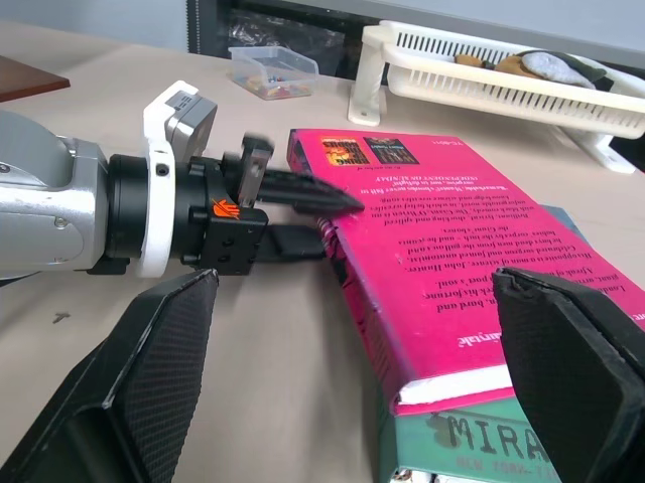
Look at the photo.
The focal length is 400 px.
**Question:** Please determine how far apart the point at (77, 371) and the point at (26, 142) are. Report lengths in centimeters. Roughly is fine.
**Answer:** It's about 13 cm.

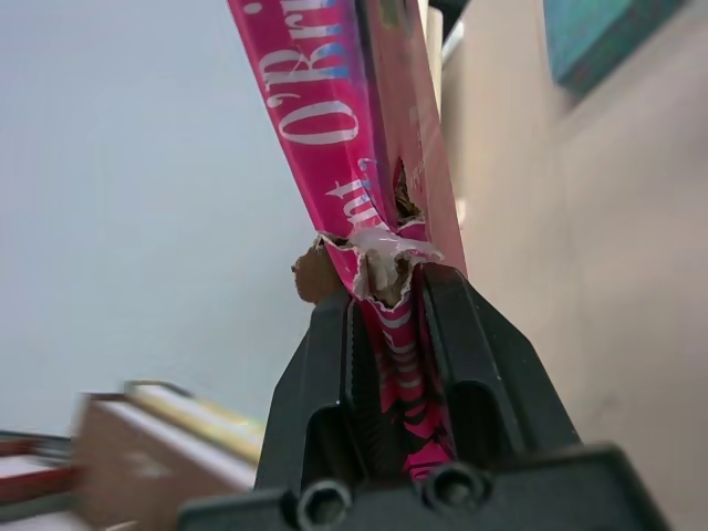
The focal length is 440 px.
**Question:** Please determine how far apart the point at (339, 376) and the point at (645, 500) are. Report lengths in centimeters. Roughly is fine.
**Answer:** It's about 4 cm.

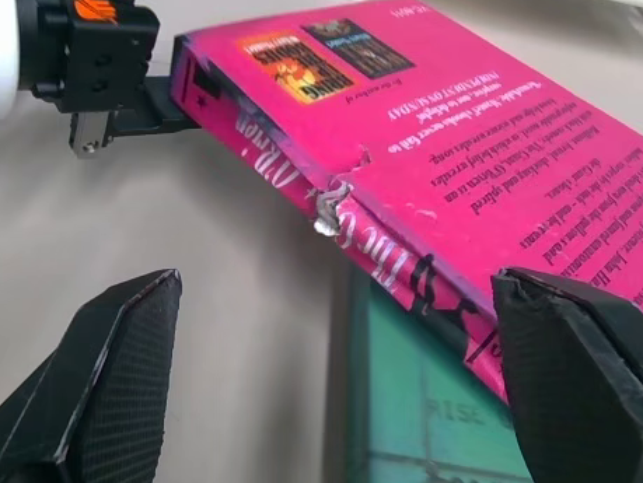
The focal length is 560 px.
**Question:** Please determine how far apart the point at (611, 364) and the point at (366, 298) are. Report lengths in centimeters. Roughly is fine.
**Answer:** It's about 13 cm.

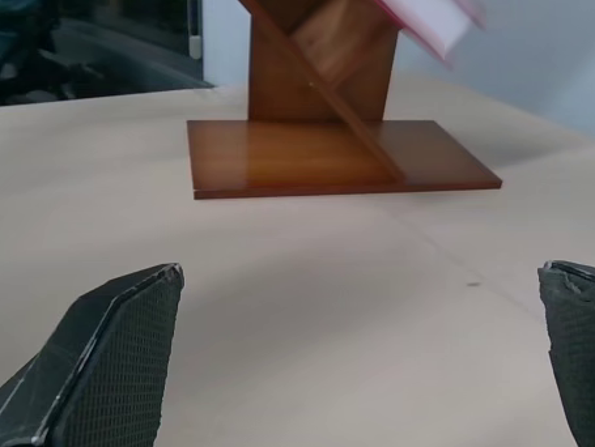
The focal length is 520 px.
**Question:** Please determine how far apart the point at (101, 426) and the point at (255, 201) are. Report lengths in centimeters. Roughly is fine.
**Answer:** It's about 39 cm.

